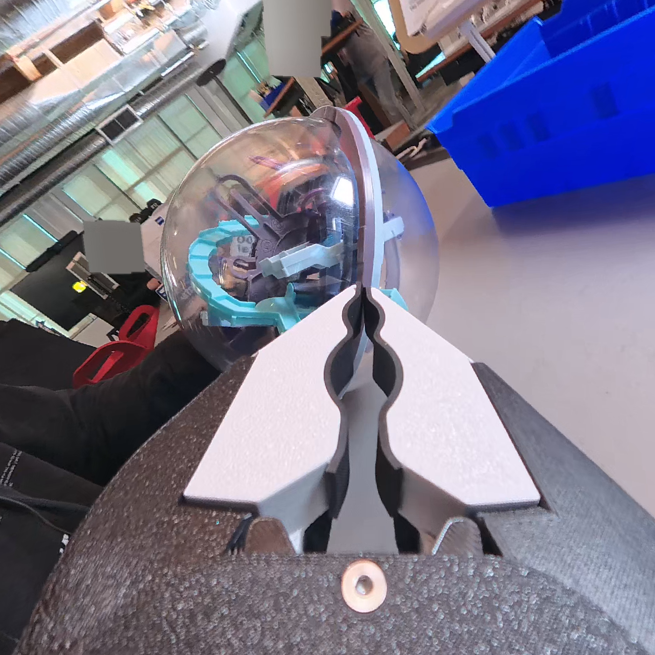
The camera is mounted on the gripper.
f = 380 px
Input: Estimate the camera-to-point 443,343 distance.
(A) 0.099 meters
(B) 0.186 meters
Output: A
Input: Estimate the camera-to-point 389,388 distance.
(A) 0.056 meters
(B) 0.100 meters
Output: B
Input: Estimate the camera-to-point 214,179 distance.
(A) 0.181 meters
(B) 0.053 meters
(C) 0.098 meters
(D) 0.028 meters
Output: A
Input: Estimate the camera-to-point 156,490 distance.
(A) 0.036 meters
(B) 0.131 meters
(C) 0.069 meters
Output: C
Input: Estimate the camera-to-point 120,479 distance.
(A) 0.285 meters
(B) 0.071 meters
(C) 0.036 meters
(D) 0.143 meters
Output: B
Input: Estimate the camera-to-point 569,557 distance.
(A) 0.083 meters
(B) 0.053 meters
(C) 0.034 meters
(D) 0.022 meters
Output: B
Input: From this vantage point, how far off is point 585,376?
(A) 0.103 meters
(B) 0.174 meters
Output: B
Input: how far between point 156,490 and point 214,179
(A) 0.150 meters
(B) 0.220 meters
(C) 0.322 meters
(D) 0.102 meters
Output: A
